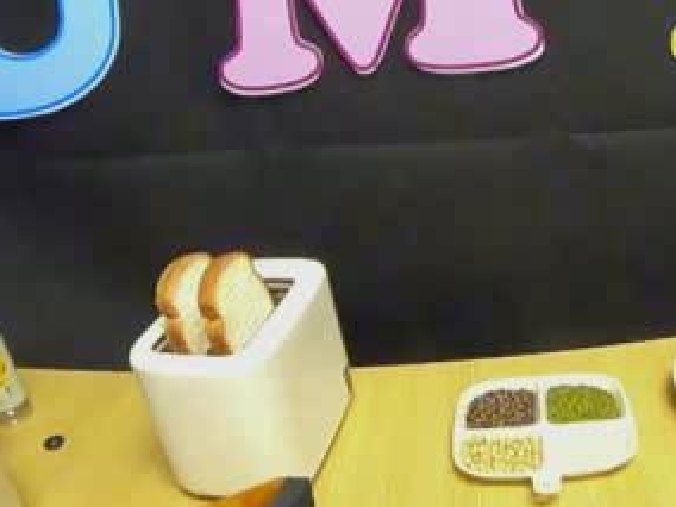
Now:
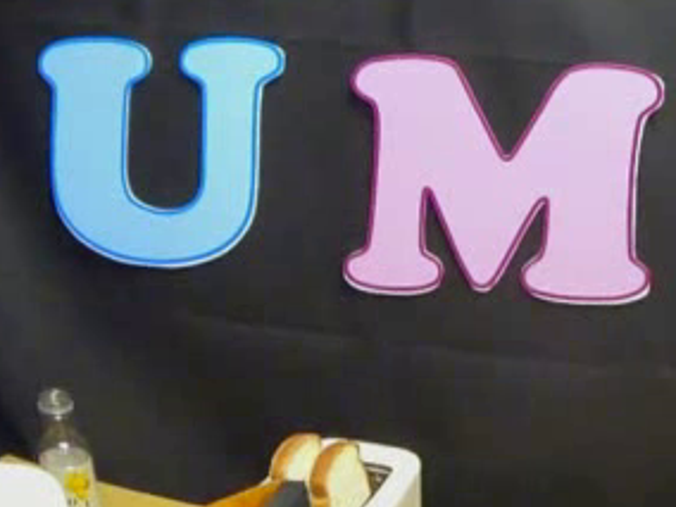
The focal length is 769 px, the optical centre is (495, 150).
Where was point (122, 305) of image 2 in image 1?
[4, 166]
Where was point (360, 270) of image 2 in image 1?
[235, 72]
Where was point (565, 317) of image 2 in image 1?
[459, 90]
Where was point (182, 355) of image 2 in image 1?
[76, 206]
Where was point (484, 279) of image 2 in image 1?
[366, 60]
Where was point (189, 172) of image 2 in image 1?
[47, 10]
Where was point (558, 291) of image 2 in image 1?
[447, 61]
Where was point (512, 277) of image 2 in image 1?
[396, 53]
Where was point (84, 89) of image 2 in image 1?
out of view
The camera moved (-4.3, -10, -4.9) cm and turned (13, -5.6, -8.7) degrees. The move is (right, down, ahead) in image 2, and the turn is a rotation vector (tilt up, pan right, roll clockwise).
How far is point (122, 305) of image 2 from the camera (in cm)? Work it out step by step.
In image 1: (4, 166)
Lens distortion: too large to triangulate
Depth by eye: about 87.5 cm
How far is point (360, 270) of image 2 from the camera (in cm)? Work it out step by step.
In image 1: (235, 72)
Lens distortion: too large to triangulate
Depth by eye: about 88.1 cm
